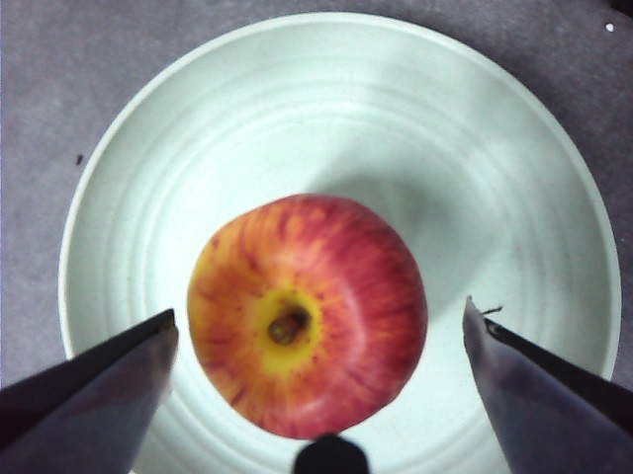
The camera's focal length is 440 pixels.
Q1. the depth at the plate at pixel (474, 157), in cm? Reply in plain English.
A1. In camera coordinates, the plate at pixel (474, 157) has a depth of 17.4 centimeters.

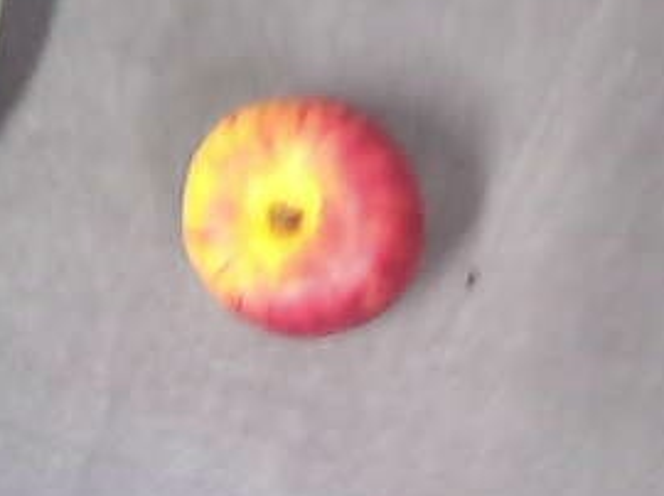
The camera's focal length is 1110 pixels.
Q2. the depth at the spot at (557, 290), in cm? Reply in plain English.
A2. In camera coordinates, the spot at (557, 290) has a depth of 35.6 centimeters.

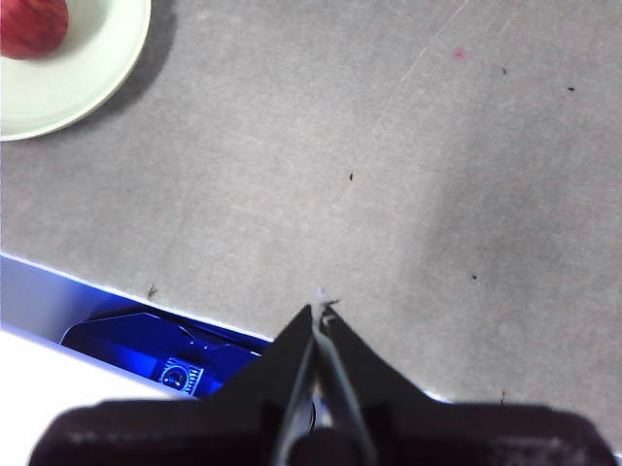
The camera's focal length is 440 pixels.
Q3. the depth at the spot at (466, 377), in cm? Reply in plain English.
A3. In camera coordinates, the spot at (466, 377) has a depth of 29.8 centimeters.

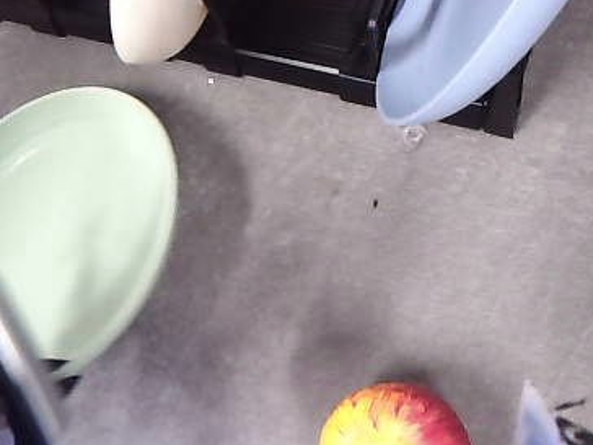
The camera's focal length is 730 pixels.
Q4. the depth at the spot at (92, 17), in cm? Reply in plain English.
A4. In camera coordinates, the spot at (92, 17) has a depth of 46.8 centimeters.

